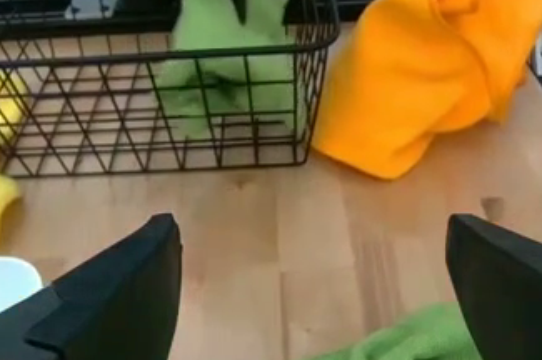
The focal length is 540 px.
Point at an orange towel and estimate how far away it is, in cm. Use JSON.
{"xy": [434, 59], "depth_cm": 36.3}
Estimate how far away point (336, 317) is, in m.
0.313
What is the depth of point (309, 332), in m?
0.307
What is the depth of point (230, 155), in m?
0.417
